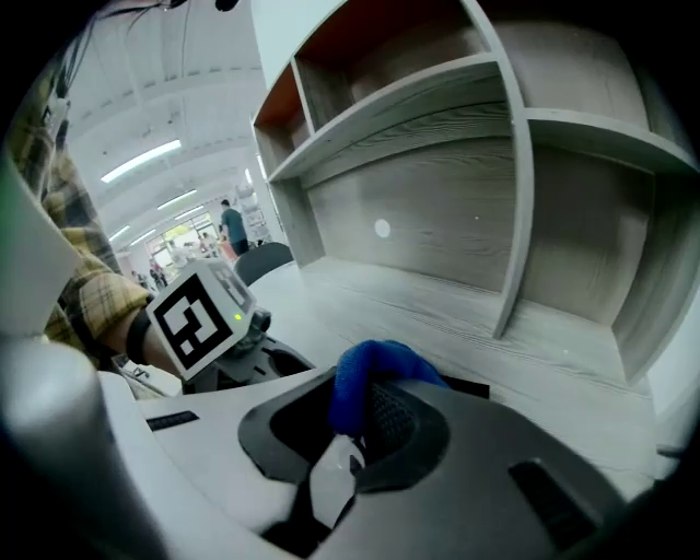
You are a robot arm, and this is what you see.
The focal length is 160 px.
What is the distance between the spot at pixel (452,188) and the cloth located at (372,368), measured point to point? 325 millimetres.
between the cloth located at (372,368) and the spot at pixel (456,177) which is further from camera The spot at pixel (456,177).
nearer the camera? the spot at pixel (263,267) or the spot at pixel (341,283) The spot at pixel (341,283).
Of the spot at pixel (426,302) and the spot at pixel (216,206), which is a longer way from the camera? The spot at pixel (216,206).
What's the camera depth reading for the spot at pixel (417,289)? 344 millimetres.
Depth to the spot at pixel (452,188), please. 250 millimetres.
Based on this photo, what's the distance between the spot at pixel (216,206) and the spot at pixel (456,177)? 4893 millimetres.
